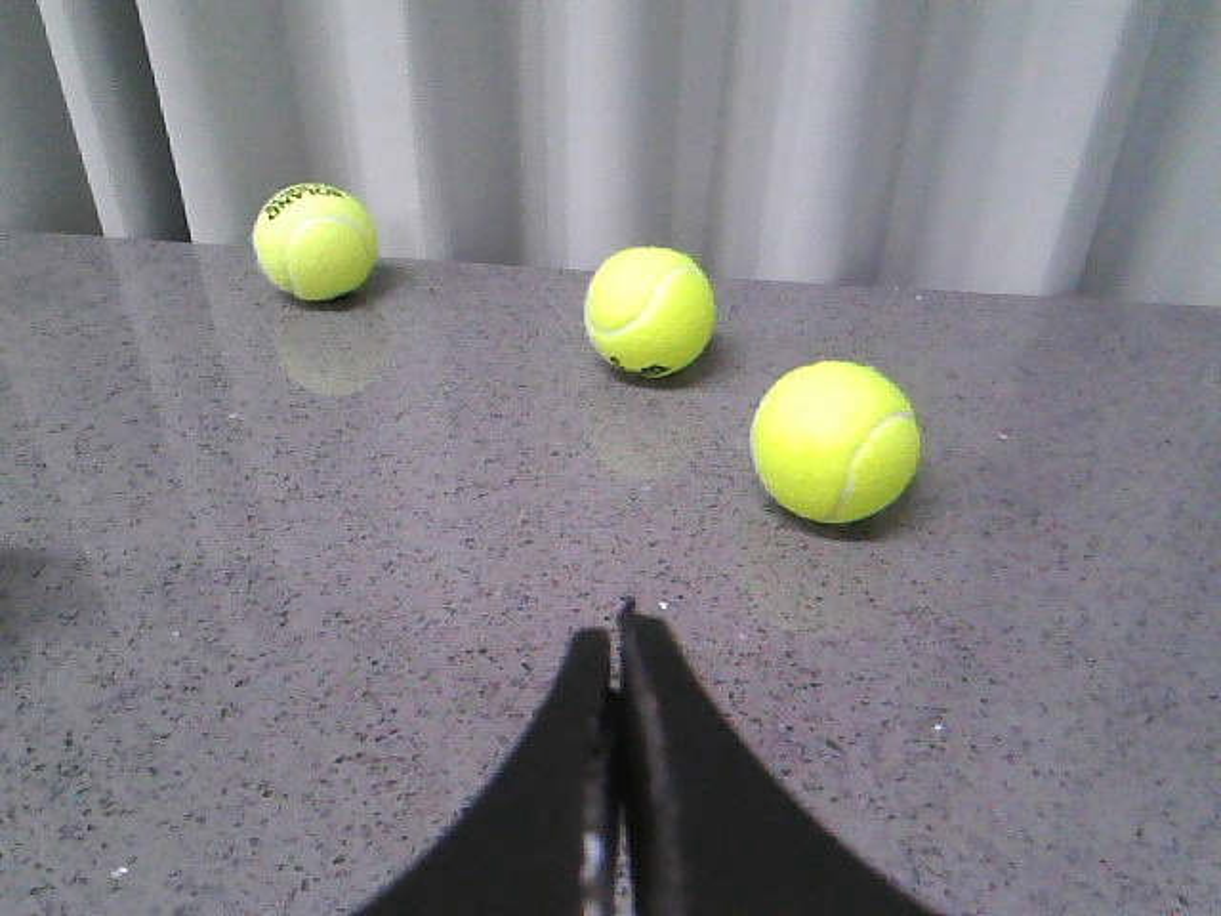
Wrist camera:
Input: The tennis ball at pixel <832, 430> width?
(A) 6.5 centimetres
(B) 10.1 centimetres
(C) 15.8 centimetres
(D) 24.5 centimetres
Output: A
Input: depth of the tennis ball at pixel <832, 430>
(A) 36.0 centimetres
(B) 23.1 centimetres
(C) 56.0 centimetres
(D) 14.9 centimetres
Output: A
